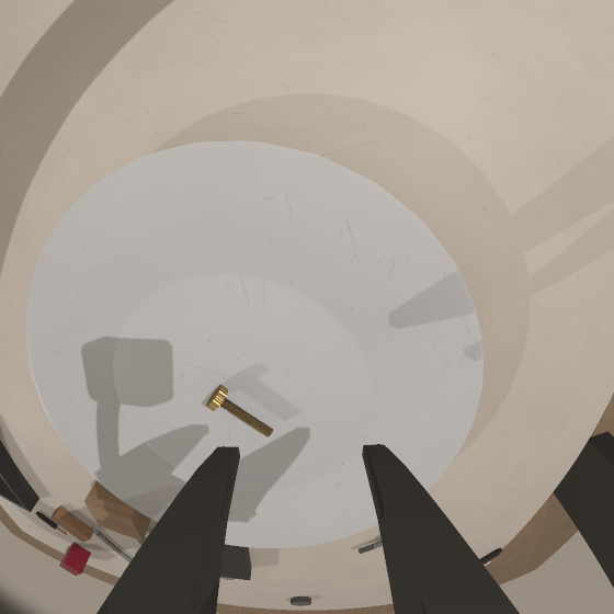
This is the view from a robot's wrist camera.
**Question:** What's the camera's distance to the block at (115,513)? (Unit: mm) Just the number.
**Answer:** 163

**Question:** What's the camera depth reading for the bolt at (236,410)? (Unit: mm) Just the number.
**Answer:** 150

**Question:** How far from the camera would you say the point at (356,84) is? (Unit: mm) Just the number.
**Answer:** 112

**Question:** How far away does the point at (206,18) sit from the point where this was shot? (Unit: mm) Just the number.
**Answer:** 96

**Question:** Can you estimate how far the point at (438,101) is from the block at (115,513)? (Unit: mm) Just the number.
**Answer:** 337

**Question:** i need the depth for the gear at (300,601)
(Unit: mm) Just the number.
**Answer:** 275

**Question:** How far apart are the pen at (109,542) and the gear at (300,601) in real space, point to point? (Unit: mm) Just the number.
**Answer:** 263

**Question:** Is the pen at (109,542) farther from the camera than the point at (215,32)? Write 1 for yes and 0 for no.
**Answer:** 1

